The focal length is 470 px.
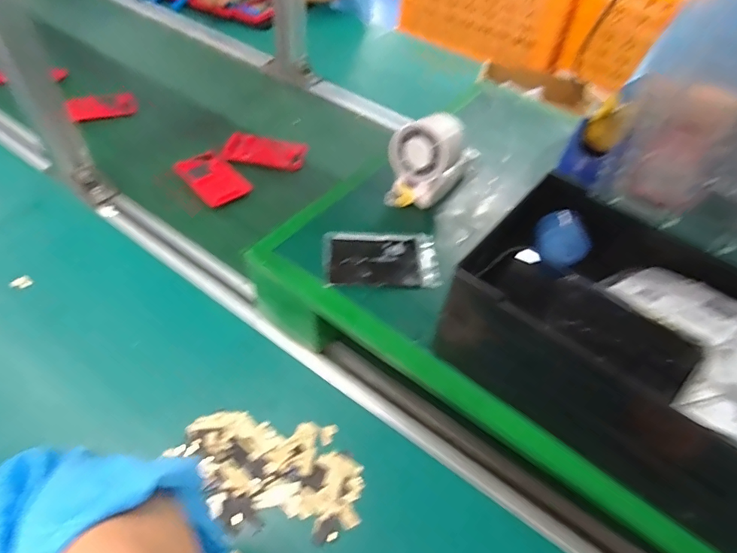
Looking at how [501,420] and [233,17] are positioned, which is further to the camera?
[233,17]

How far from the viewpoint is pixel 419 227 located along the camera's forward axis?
0.526m

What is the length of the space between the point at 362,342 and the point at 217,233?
1.081 feet

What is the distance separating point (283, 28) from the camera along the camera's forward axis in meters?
0.843

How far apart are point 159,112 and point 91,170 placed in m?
0.229

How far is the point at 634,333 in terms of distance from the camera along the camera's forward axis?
0.435m

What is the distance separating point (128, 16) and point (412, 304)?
1.042m

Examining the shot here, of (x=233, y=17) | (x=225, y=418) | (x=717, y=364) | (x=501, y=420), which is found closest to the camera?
(x=717, y=364)

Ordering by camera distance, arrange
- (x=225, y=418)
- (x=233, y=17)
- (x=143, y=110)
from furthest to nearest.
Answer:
(x=233, y=17), (x=143, y=110), (x=225, y=418)

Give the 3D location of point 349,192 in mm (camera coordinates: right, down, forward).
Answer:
(-22, -96, 543)

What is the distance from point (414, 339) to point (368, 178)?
0.739 feet

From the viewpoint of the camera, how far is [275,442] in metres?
0.461

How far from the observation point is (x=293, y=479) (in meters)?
0.438

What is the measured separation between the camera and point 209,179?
2.239 ft

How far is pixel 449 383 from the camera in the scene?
40.9 centimetres

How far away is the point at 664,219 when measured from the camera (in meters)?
0.386

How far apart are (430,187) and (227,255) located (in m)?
0.311

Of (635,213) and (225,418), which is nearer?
(635,213)

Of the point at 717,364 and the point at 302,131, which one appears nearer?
the point at 717,364

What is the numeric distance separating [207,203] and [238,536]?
0.422m

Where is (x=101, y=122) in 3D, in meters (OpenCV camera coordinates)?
(-0.431, -0.248, 0.764)

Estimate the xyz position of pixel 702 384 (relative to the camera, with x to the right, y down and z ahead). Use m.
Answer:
(0.224, 0.072, 0.318)

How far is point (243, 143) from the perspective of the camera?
74.9 cm
